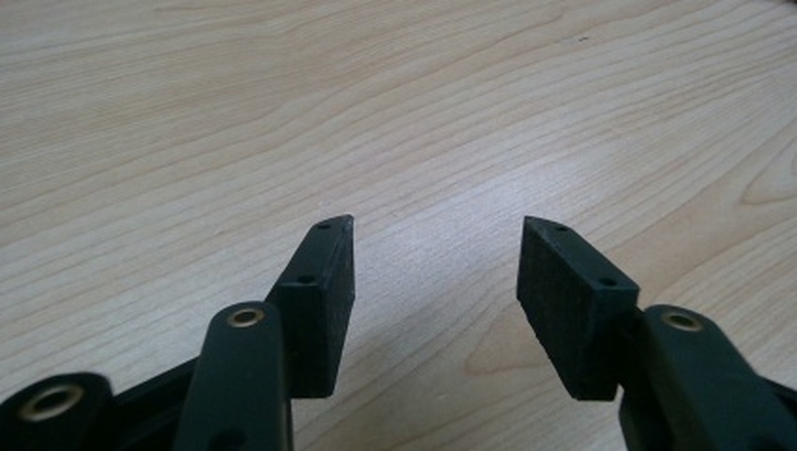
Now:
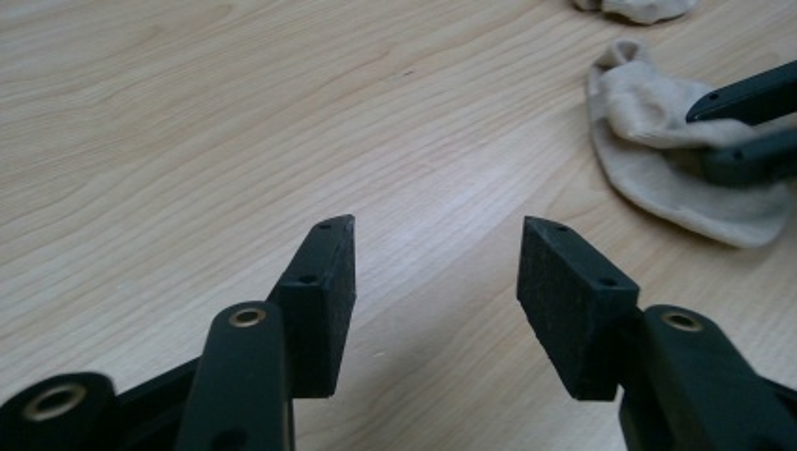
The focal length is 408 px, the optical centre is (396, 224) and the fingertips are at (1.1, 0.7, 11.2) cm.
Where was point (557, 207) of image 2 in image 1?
[755, 189]
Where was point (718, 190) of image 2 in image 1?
out of view
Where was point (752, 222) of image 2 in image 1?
out of view
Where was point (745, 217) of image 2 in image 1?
out of view
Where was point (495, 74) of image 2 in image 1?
[676, 48]
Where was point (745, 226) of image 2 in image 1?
out of view
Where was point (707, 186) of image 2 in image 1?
out of view
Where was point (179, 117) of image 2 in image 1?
[361, 55]
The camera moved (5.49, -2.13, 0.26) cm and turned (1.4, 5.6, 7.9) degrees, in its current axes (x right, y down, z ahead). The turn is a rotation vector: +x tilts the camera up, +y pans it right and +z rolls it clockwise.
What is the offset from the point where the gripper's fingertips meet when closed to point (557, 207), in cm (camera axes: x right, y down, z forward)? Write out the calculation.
In image 1: (755, 189)
Lens distortion: small
With the camera's turn undone = (755, 189) rotated by (-1.4, -5.6, -7.9) degrees = (682, 159)
Disparity in x = 682 - 557 = 125 px
Pixels from centre = 682 - 396 = 286 px
Depth = (focal length · move right - pixels from centre · move ahead) / disparity = (408 · 5.49 - 286 · 0.26) / 125 = (2239.92 - 74.36) / 125 = 2165.56 / 125 = 17.3 cm
Right of the camera = (x - centre x) · depth / focal length = (557 - 396) · 17.3 / 408 = 6.8 cm
Down from the camera = (y - centre y) · depth / focal length = (207 - 224) · 17.3 / 408 = -0.7 cm
Offset = (right, down, depth) - fingertips = (6.8, -0.7, 17.3) - (1.1, 0.7, 11.2) = (5.7, -1.4, 6.1) cm
Would closing now pinch that exact spot? no
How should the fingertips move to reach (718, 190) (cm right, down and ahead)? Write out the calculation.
In image 1: out of view, so can't triangulate
Estimated depth ≈ 16.3 cm
Right of the camera = (x - centre x) · depth / focal length = (718 - 396) · 16.3 / 408 = 12.9 cm
Down from the camera = (y - centre y) · depth / focal length = (190 - 224) · 16.3 / 408 = -1.4 cm
Offset = (right, down, depth) - fingertips = (12.9, -1.4, 16.3) - (1.1, 0.7, 11.2) = (11.8, -2.1, 5.1) cm
Would closing now pinch that exact spot? no
